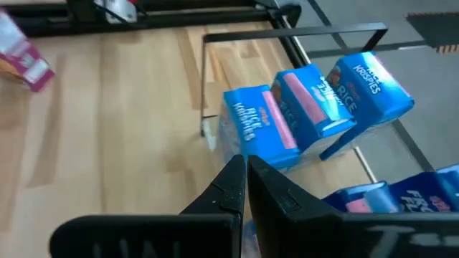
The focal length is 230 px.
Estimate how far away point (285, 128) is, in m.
0.18
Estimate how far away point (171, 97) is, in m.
0.39
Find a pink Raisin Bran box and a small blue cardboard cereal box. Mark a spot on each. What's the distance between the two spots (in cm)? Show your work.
Pink Raisin Bran box: pixel (24, 67), depth ~ 32.7 cm
Small blue cardboard cereal box: pixel (376, 99), depth ~ 21.2 cm
Offset in the image plane ~ 42.8 cm
Depth offset = 32.7 - 21.2 = 11.5 cm
Distance = sqrt(offset in the image plane**2 + depth offset**2) = sqrt(42.8**2 + 11.5**2) = 44.3 cm
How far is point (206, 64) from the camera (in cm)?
43.1
